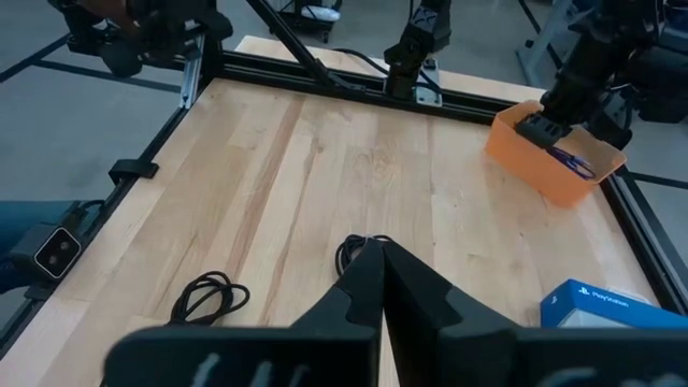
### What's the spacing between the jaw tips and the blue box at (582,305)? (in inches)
14.1 in

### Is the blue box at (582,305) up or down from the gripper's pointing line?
down

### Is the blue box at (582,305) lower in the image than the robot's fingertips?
yes

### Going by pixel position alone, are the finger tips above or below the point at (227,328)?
above

